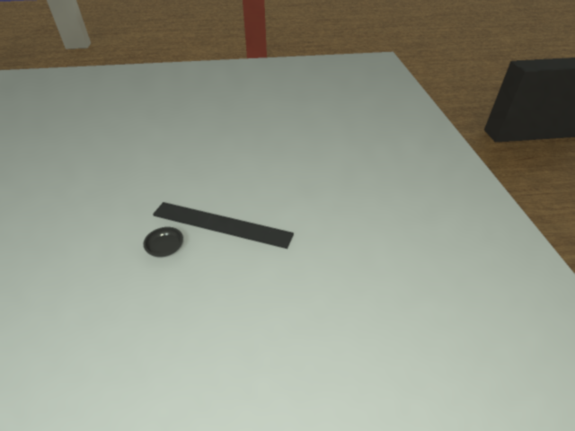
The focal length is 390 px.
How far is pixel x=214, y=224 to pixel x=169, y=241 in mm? 64
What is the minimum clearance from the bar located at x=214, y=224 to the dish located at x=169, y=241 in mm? 21
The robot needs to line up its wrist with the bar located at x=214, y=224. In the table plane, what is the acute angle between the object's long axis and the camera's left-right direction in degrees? 18
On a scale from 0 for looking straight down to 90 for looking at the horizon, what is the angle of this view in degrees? 47
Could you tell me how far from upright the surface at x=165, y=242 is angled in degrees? 90
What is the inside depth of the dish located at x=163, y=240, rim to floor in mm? 8
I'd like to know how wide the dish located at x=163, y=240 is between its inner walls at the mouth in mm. 45
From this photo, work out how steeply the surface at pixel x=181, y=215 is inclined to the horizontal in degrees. 0
